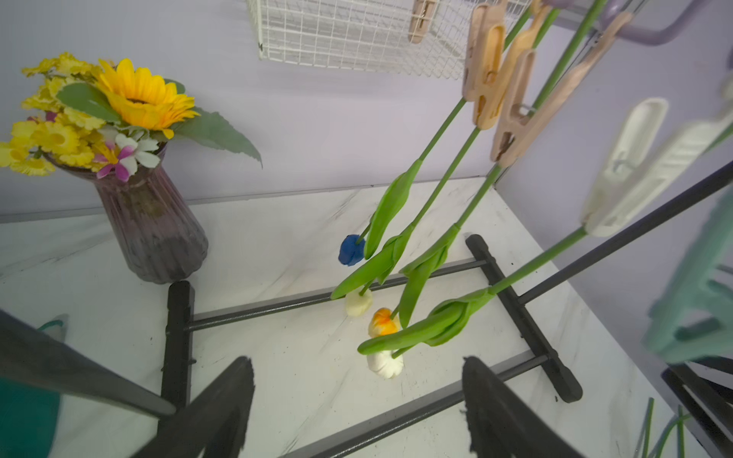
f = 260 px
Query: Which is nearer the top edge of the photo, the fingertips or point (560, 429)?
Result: the fingertips
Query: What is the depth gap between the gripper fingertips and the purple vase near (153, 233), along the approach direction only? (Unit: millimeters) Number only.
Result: 222
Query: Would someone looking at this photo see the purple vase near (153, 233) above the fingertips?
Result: yes
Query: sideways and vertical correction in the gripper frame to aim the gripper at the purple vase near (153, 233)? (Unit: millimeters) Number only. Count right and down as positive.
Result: [-261, 66]
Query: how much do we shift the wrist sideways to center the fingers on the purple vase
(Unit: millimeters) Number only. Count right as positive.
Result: -261
